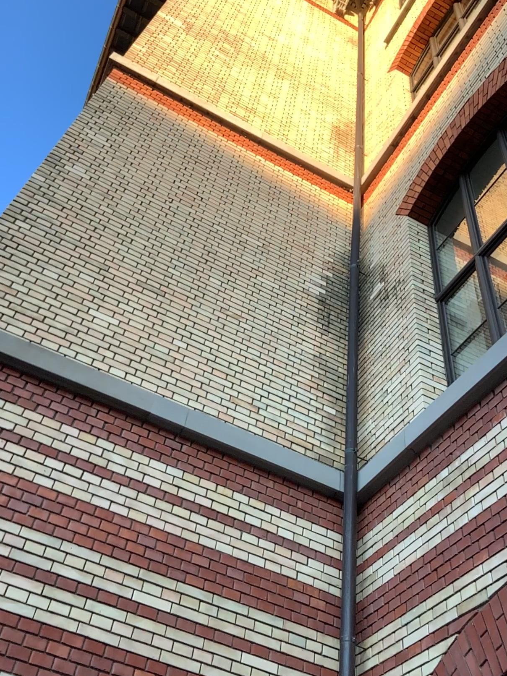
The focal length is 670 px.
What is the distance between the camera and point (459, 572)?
3761 mm

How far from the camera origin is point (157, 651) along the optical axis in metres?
3.89

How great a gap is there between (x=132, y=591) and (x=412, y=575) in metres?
1.71

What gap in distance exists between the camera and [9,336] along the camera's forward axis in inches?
190

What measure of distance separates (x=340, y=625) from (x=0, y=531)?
223cm

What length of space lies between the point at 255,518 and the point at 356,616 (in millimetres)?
923

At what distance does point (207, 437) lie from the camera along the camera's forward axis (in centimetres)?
498

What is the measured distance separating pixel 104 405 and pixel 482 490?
2579mm

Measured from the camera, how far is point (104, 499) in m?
4.35

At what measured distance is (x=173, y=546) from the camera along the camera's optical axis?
14.3 feet

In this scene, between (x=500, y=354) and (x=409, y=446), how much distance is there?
102cm

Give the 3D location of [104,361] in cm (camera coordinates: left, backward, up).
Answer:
(111, -501, -17)

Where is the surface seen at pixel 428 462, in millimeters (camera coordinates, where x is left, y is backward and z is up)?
(-1190, -4578, -844)

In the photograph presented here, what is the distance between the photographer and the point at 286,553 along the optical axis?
4711 millimetres

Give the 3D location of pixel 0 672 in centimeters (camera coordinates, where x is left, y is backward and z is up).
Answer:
(129, -348, -171)

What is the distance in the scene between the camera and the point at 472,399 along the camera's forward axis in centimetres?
435

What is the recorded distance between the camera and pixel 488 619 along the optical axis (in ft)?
11.2
